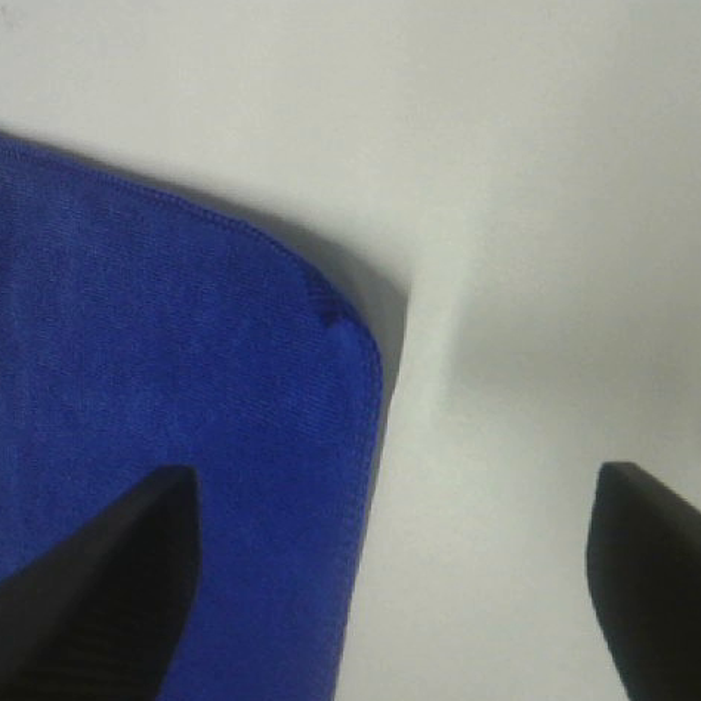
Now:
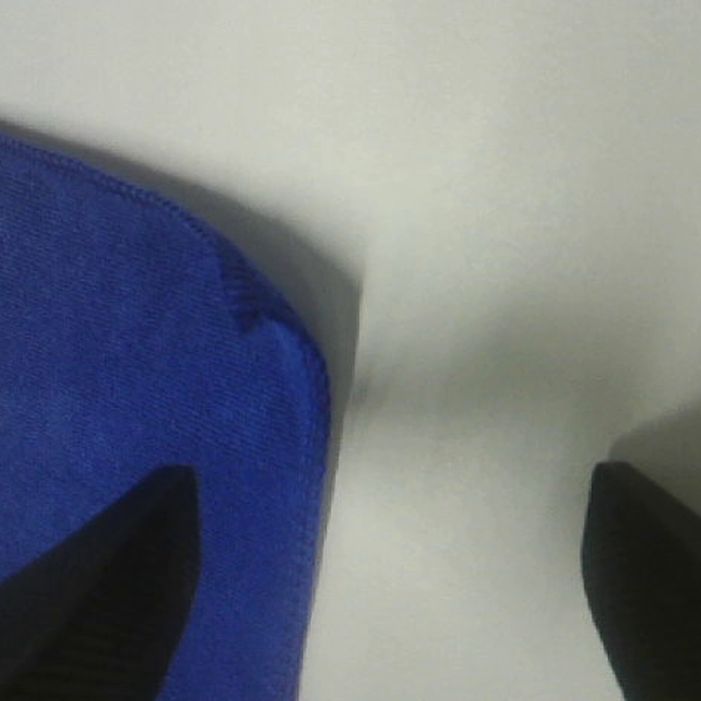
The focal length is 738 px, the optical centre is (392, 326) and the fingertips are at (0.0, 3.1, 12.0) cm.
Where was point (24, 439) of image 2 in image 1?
[103, 432]
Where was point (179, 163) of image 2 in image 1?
[259, 198]
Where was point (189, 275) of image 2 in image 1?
[264, 288]
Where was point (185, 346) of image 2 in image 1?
[257, 347]
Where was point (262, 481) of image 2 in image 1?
[321, 457]
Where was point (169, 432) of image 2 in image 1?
[240, 419]
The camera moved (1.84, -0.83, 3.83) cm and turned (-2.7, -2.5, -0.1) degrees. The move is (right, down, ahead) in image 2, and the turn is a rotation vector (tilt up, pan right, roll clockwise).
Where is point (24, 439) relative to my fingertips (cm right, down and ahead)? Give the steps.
In image 1: (103, 432)
Lens distortion: small
Corrected for the turn = (103, 432) rotated by (2.7, 2.5, 0.1) degrees = (141, 395)
Shift in x = 141 - 24 = 117 px
Pixels from centre = 141 - 392 = -251 px
Depth = (focal length * move right - pixels from centre * move ahead) / shift = (738 * 1.84 - (-251) * 3.83) / 117 = (1357.92 - (-961.33)) / 117 = 2319.25 / 117 = 19.8 cm
Right of the camera = (x - centre x) * depth / focal length = (24 - 392) * 19.8 / 738 = -9.9 cm
Down from the camera = (y - centre y) * depth / focal length = (439 - 326) * 19.8 / 738 = 3.0 cm
From the fingertips = (right, down, depth) - fingertips = (-9.9, 3.0, 19.8) - (0.0, 3.1, 12.0) = (-9.9, -0.1, 7.8) cm
Is that point where the fingertips would close? no
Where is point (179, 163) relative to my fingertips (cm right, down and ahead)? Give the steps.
In image 1: (259, 198)
Lens distortion: small
Corrected for the turn = (259, 198) rotated by (2.7, 2.5, 0.1) degrees = (291, 163)
Shift in x = 291 - 179 = 112 px
Pixels from centre = 291 - 392 = -101 px
Depth = (focal length * move right - pixels from centre * move ahead) / shift = (738 * 1.84 - (-101) * 3.83) / 112 = (1357.92 - (-386.83)) / 112 = 1744.75 / 112 = 15.6 cm
Right of the camera = (x - centre x) * depth / focal length = (179 - 392) * 15.6 / 738 = -4.5 cm
Down from the camera = (y - centre y) * depth / focal length = (163 - 326) * 15.6 / 738 = -3.4 cm
From the fingertips = (right, down, depth) - fingertips = (-4.5, -3.4, 15.6) - (0.0, 3.1, 12.0) = (-4.5, -6.5, 3.6) cm
Is that point where the fingertips would close? no
